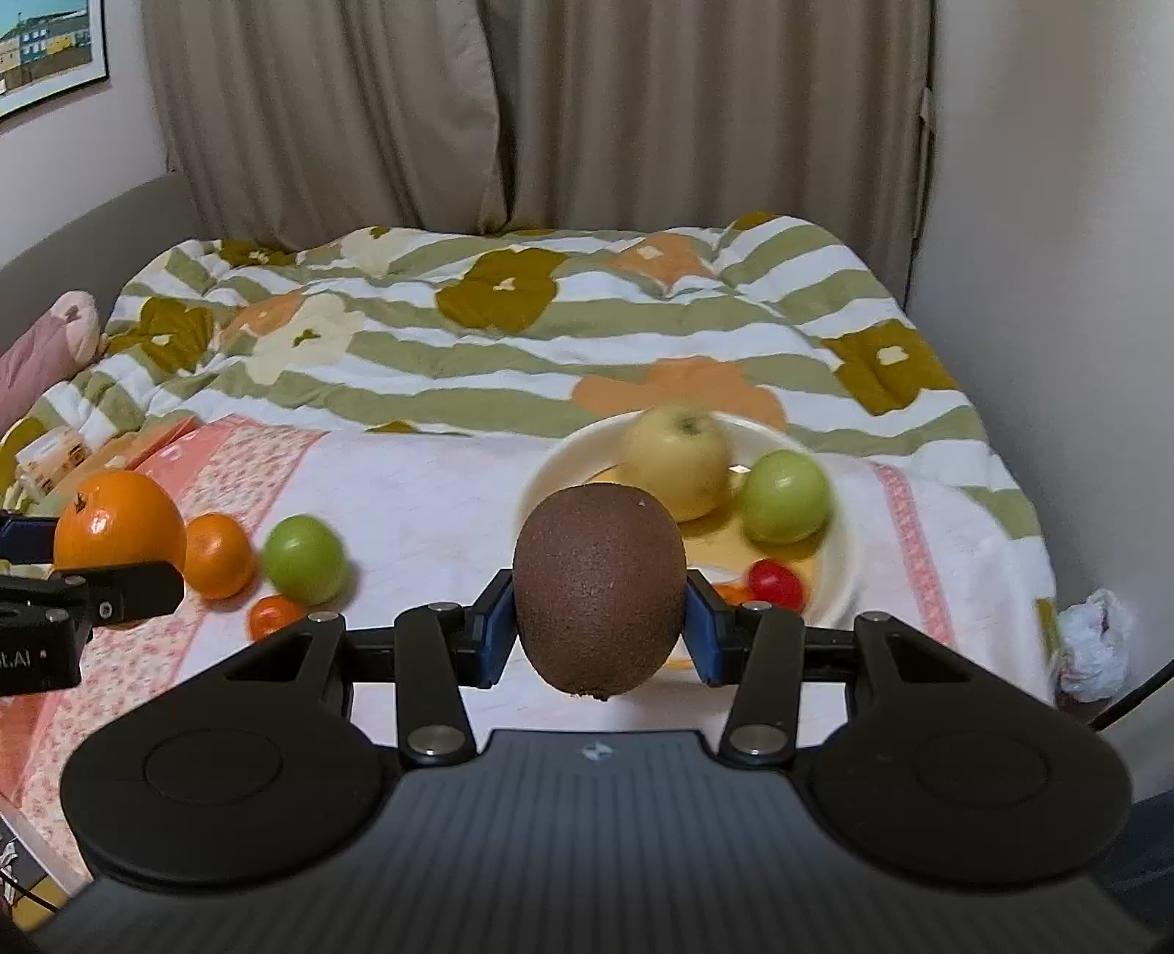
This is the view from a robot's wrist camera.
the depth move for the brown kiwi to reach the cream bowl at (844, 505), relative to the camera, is farther
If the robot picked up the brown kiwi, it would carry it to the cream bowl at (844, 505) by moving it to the right in the frame.
